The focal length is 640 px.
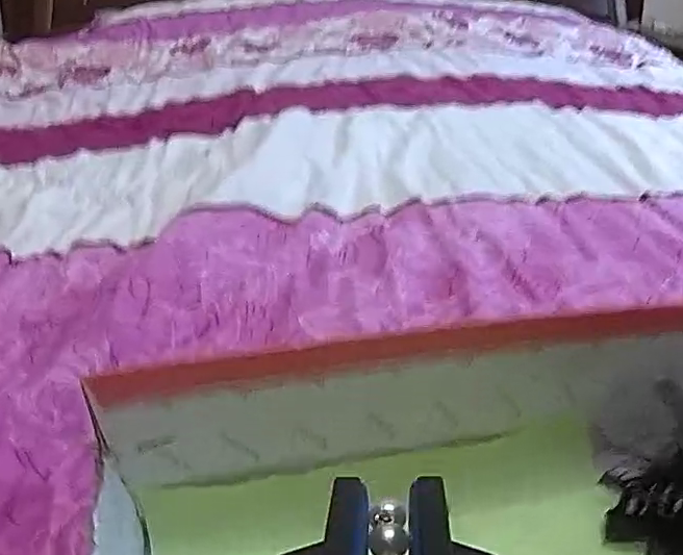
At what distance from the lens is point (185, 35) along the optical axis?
1.27 m

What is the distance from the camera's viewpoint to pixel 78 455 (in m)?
0.27

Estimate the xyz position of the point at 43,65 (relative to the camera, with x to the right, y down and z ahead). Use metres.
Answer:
(-0.591, -0.431, 1.126)

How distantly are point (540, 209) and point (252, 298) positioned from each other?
9.95 inches

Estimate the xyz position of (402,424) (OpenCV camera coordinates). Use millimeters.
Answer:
(23, 55, 235)

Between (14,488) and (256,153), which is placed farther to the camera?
(256,153)

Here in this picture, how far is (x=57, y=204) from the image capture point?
0.55 metres

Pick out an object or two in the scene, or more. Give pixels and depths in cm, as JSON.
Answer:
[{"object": "red-rimmed box", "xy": [425, 347], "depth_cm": 21.3}, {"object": "pearl-and-gold earring", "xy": [389, 539], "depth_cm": 11.5}]

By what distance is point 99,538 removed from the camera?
7.11 inches

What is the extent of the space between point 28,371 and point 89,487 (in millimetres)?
85

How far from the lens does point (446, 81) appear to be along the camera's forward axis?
0.89 metres

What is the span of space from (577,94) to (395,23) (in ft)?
1.59

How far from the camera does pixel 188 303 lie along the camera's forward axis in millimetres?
367

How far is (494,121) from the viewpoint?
28.21 inches

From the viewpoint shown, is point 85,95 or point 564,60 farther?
point 564,60

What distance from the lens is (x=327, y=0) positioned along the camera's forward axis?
4.627 ft

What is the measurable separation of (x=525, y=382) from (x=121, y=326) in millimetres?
219

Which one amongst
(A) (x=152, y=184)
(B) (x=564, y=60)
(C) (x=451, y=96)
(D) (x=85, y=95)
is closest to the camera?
(A) (x=152, y=184)
